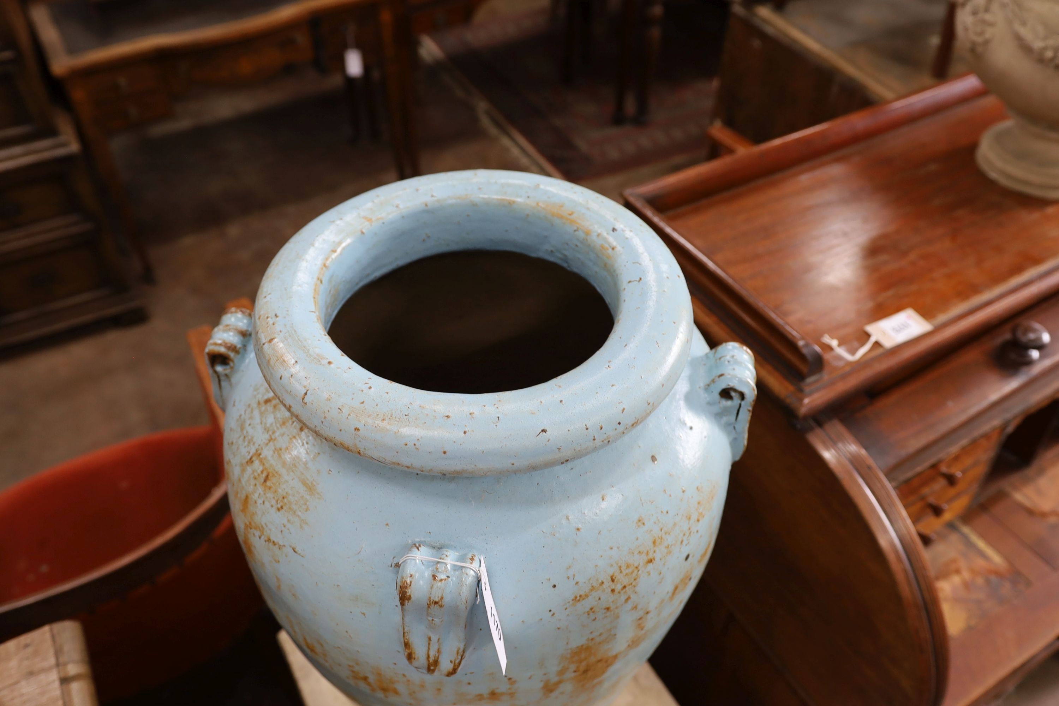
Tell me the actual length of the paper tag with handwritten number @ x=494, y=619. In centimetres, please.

8.2

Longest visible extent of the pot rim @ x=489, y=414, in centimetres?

30.9

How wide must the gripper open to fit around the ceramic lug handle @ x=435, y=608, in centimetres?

4.6

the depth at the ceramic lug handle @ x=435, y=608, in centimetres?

88.8

